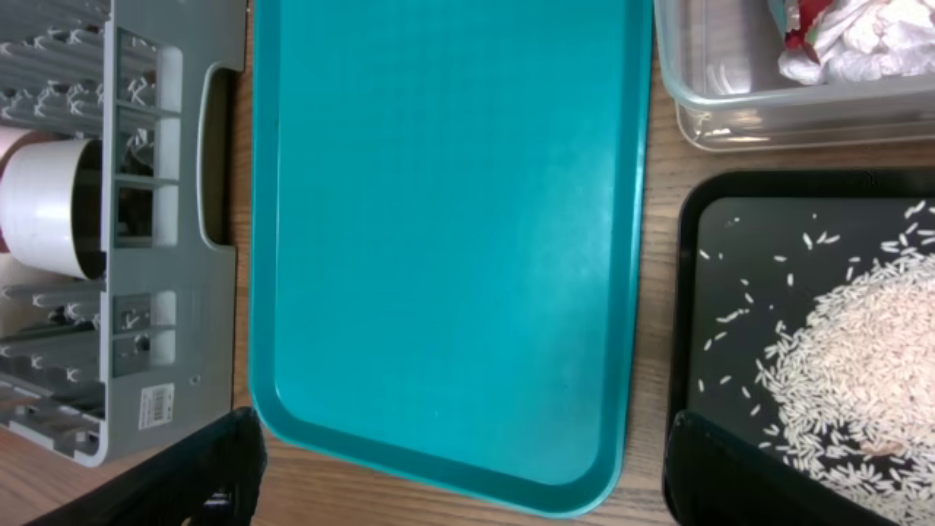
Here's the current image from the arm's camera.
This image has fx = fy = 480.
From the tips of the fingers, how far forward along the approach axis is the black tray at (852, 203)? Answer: ~6.2 inches
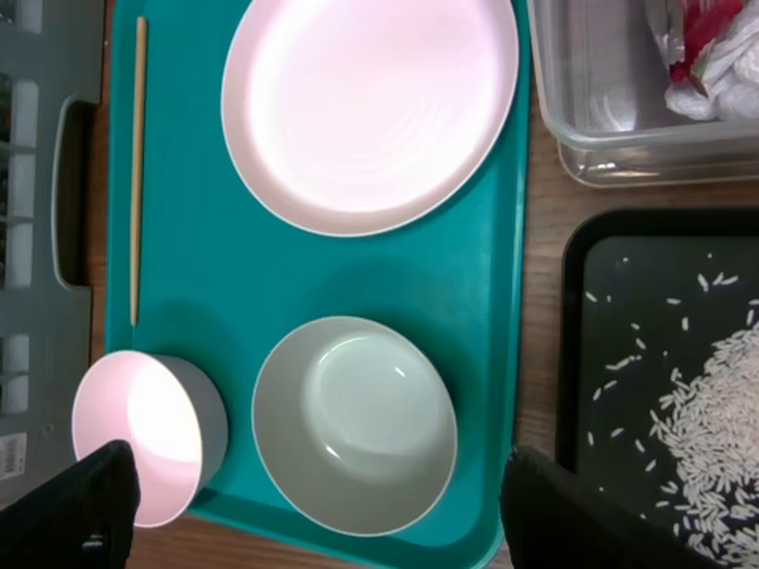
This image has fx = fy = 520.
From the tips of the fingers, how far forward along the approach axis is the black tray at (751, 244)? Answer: ~6.1 inches
